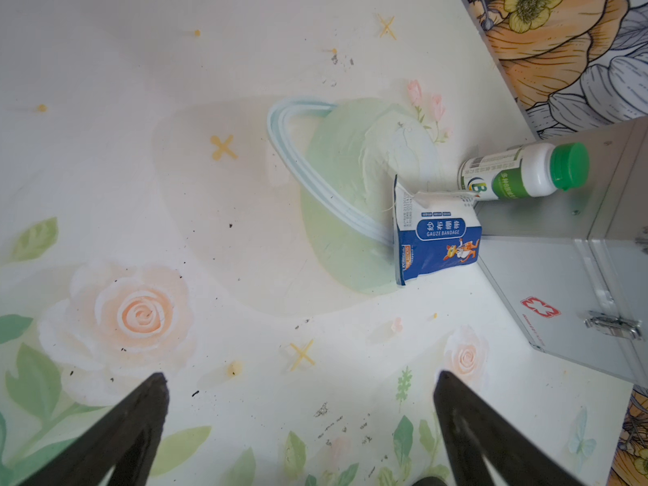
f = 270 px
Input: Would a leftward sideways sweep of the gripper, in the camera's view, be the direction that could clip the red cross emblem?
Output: No
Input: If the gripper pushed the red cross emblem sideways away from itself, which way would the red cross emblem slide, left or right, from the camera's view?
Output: Right
